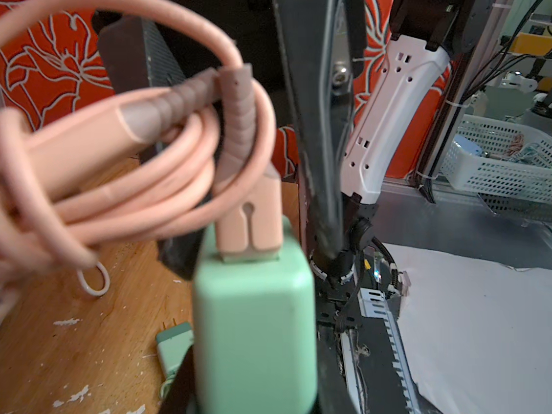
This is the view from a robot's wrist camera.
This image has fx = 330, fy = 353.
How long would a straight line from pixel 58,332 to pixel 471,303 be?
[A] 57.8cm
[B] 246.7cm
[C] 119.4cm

A

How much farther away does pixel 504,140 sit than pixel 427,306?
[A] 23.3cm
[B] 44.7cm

B

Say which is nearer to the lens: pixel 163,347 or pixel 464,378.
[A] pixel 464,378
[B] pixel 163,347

B

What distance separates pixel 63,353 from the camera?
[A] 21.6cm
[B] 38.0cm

B

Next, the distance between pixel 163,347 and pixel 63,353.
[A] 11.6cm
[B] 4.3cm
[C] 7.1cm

A

